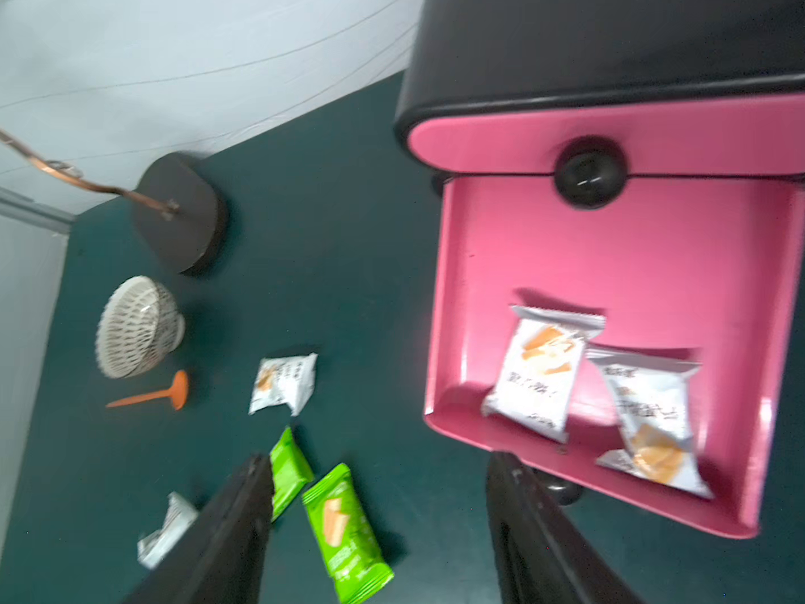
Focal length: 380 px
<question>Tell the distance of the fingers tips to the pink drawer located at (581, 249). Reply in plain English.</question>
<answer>Measured at the fingertips, my distance to the pink drawer located at (581, 249) is 21.2 centimeters.</answer>
